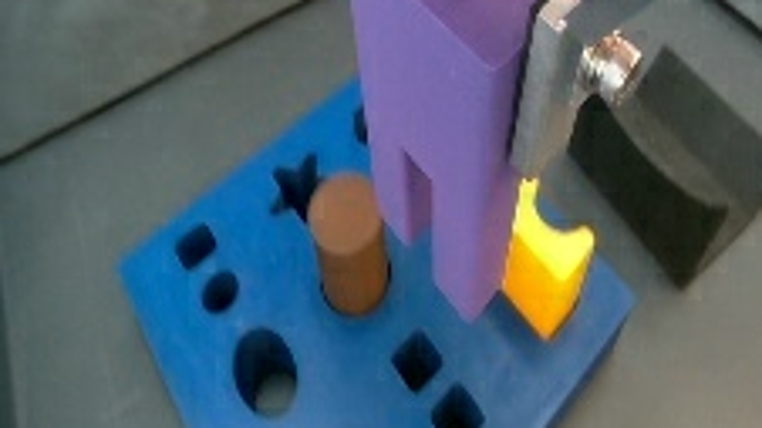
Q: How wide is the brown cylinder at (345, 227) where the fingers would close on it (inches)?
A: 1.4
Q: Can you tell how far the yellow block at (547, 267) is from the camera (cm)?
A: 27.1
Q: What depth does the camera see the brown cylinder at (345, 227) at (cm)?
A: 28.2
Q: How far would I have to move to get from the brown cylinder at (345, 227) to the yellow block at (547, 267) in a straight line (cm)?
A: 10.7
